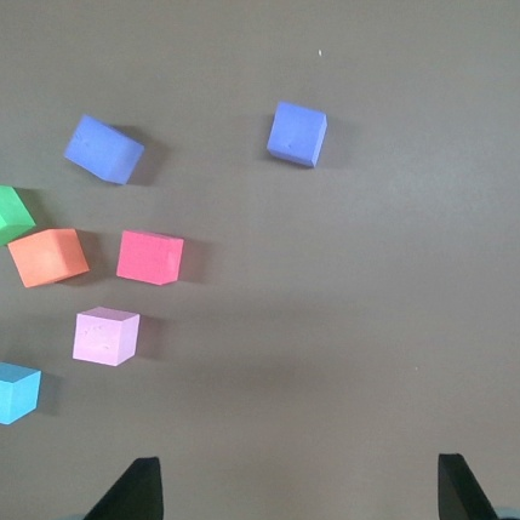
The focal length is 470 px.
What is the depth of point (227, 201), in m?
0.650
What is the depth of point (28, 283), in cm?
61.3
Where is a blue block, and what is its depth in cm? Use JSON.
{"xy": [98, 146], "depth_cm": 58.6}
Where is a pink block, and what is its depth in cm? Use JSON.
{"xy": [106, 332], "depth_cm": 61.9}
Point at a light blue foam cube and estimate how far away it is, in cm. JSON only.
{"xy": [4, 390], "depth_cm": 62.6}
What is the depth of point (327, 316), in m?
0.667
